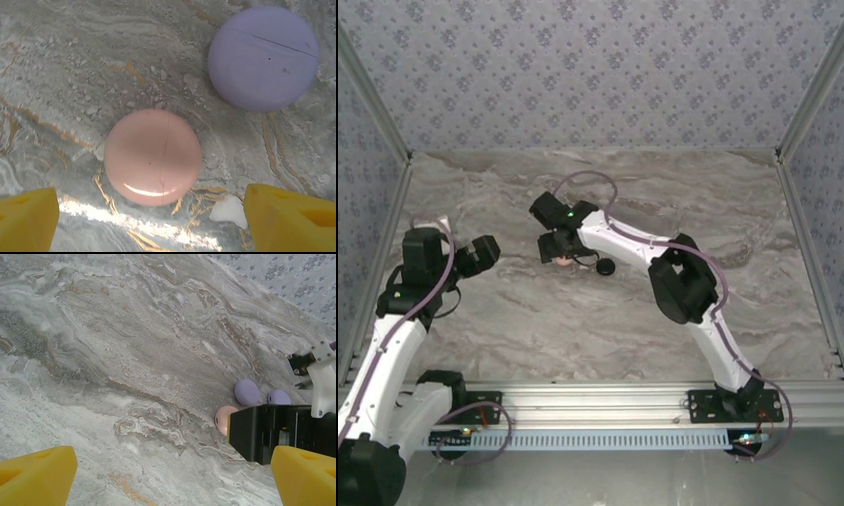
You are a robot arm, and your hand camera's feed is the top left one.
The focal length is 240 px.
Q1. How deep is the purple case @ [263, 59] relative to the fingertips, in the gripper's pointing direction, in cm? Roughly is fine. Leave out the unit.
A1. 4

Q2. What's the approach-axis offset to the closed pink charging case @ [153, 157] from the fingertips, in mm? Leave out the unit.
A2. 25

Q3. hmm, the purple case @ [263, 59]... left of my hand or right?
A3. right

